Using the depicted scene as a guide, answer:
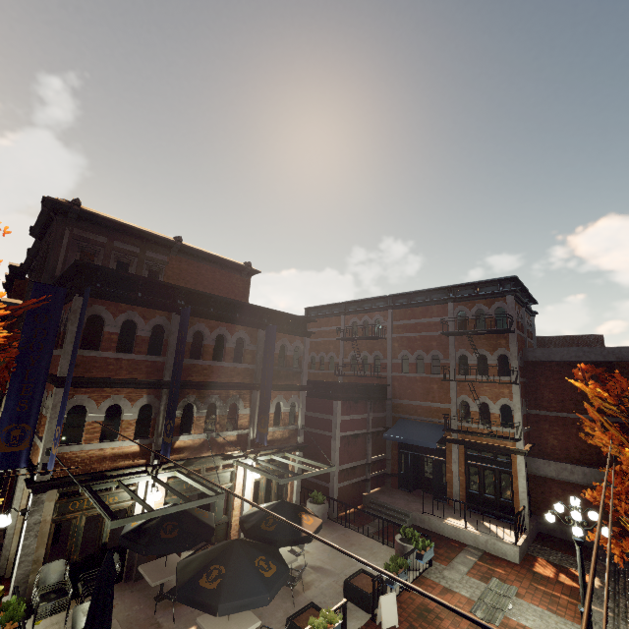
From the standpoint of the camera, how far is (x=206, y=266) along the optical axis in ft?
67.3

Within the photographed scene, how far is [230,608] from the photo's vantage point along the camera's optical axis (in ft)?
21.5

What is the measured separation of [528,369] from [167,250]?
21721 millimetres

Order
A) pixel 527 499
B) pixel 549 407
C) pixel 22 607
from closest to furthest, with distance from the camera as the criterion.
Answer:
pixel 22 607 < pixel 527 499 < pixel 549 407

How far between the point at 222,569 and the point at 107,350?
7.24 m

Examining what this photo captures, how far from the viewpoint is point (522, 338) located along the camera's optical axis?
1780 cm

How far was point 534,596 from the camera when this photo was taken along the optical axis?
416 inches

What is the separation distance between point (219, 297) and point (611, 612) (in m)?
17.0

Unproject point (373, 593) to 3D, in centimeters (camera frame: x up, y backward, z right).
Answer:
(-811, -916, 173)

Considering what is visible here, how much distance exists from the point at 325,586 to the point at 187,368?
29.1 ft

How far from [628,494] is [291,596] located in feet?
33.1

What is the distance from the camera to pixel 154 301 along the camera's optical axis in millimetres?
11266

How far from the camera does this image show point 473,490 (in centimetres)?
1623

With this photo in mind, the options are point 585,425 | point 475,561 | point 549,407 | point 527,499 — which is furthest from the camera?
point 549,407

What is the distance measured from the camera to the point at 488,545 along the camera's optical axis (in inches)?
521

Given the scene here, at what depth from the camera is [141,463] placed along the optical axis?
10617 mm

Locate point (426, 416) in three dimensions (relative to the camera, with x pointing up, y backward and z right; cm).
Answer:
(-593, -1834, 651)

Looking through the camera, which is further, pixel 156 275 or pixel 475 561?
pixel 156 275

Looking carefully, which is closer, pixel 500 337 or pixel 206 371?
pixel 206 371

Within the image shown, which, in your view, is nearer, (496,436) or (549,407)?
(496,436)

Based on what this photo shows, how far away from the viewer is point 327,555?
12.2 meters

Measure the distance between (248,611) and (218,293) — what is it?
16453 millimetres

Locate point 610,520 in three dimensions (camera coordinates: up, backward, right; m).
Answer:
(-2.93, -4.48, 4.22)
